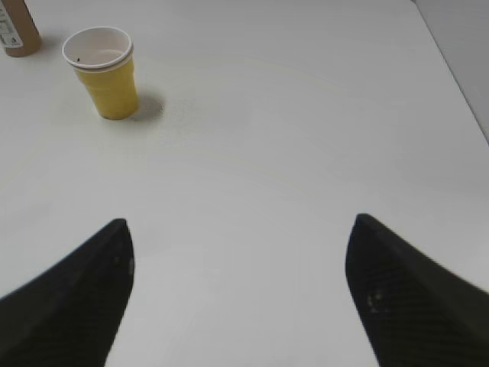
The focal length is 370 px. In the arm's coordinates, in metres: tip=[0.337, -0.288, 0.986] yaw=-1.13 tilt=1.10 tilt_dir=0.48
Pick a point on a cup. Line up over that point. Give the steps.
Cup: pixel (97, 51)
Going straight down, the gripper lands: below the image
Offset right in the image ≈ -0.168 m
Offset up in the image ≈ 0.319 m
Image right, in the arm's axes = (cos(yaw), sin(yaw)) = (cos(-1.13), sin(-1.13)) = (0.427, -0.904)
Image up, in the arm's axes = (-sin(yaw), cos(yaw)) = (0.904, 0.427)
Move = offset right × image right + offset up × image up = -0.168 × (0.427, -0.904) + 0.319 × (0.904, 0.427) = (0.217, 0.288) m
Goal = tip + move = (0.337, -0.288) + (0.217, 0.288) = (0.554, 0.000) m
Length of the move = √(0.217² + 0.288²) = 0.361 m
Lined up before moving (within 0.02 m)? 0.361 ≥ 0.02, so no
